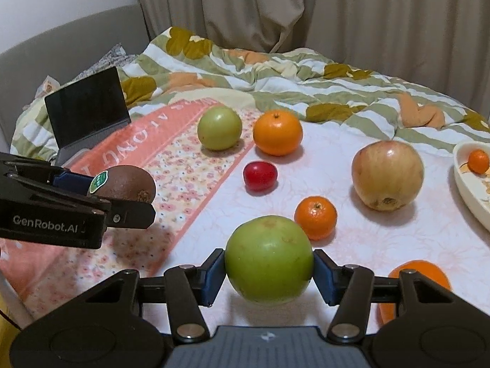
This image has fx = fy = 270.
[request] Width of the green apple at column 269, row 259 greater than 9 centimeters?
[reply] nope
[request] How far off is the green apple at column 269, row 259 from whoever took this picture? No need to be exact.
[reply] 12 centimeters
